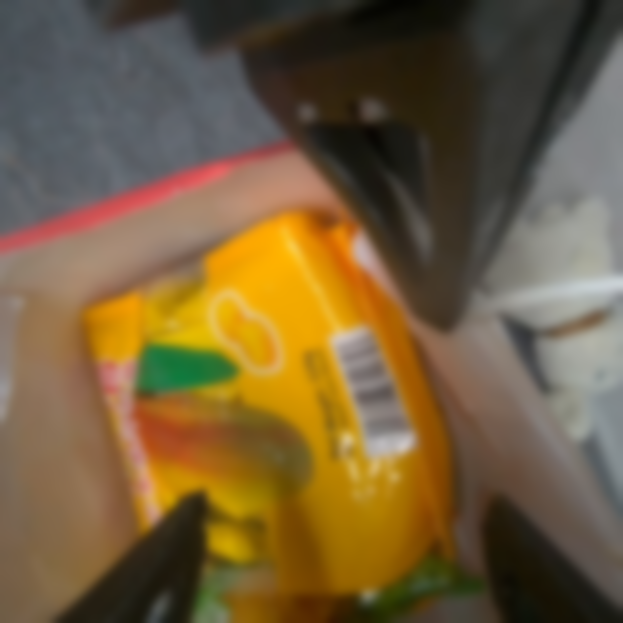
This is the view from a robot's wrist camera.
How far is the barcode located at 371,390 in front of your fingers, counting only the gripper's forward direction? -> ~3.9 cm
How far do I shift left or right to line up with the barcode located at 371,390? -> 1.0 cm right
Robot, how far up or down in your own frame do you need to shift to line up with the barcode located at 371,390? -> 0.6 cm up
